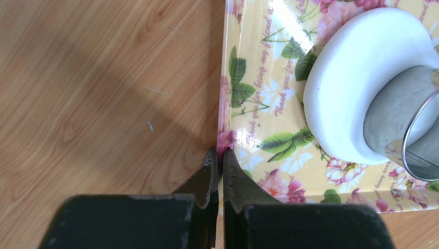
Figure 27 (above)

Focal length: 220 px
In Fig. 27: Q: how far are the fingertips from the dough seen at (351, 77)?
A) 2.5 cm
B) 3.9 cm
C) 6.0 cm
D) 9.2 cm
D
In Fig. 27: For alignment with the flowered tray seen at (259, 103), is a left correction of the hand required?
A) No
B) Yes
A
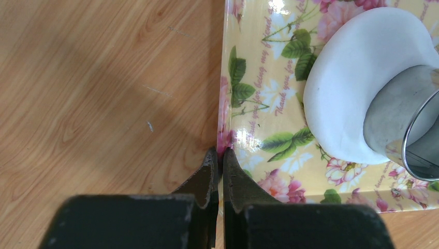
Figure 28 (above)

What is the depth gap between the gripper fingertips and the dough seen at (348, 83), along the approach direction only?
2.4 cm
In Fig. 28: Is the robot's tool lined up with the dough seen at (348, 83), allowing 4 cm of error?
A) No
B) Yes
A
